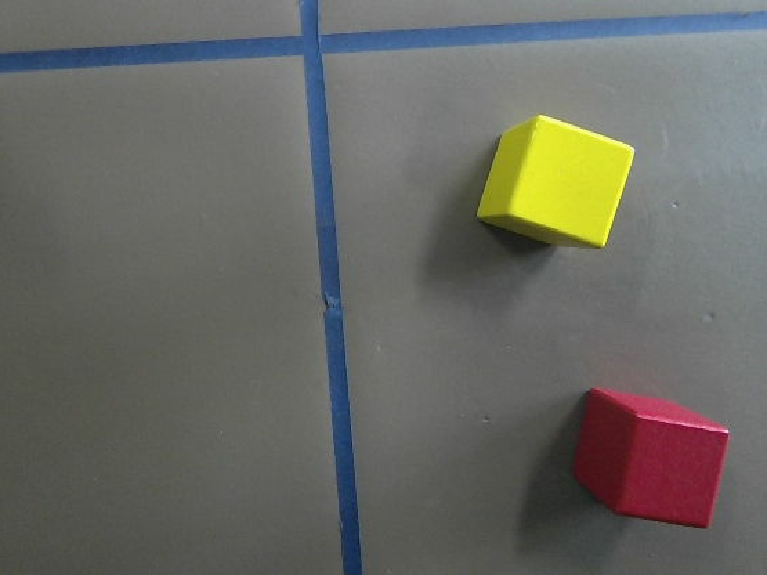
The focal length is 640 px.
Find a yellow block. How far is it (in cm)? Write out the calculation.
Pixel: (556, 180)
Opposite edges: (493, 161), (617, 203)
Size in pixels = √((617 - 493)² + (203 - 161)²) = 131 px
Physical size ≈ 6.3 cm
Depth = focal length × physical size / size in pixels = 640 × 6.3 / 131 = 30.8 cm
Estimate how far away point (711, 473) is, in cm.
29.9
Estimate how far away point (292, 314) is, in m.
0.33
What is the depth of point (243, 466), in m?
0.33
